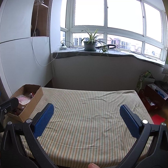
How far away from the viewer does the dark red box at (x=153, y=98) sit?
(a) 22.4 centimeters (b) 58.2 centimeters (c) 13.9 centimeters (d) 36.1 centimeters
(b)
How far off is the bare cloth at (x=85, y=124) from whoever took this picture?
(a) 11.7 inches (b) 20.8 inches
(a)
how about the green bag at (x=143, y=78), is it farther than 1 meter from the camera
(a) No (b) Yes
(a)
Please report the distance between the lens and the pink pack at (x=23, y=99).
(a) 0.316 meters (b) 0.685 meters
(a)
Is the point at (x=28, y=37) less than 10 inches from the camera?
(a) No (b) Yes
(a)
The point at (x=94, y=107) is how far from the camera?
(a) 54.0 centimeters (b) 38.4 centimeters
(b)
